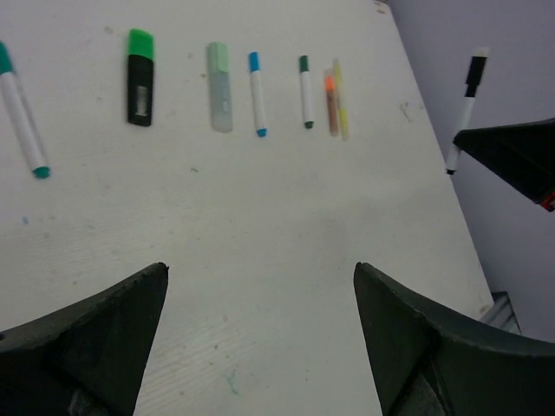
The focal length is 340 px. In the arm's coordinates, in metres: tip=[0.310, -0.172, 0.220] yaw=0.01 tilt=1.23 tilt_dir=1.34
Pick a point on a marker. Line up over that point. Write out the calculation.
Marker: pixel (253, 56)
Where the gripper would land: (143, 295)
Offset right in the image ≈ 0.102 m
Offset up in the image ≈ 0.321 m
Image right, in the arm's axes = (cos(yaw), sin(yaw)) = (cos(0.01), sin(0.01)) = (1.000, 0.010)
Image up, in the arm's axes = (-sin(yaw), cos(yaw)) = (-0.010, 1.000)
Move = offset right × image right + offset up × image up = 0.102 × (1.000, 0.010) + 0.321 × (-0.010, 1.000) = (0.099, 0.322) m
New position = tip + move = (0.310, -0.172) + (0.099, 0.322) = (0.409, 0.150) m
Length of the move = √(0.099² + 0.322²) = 0.337 m
Lined up before moving (within 0.02 m)? 0.337 ≥ 0.02, so no
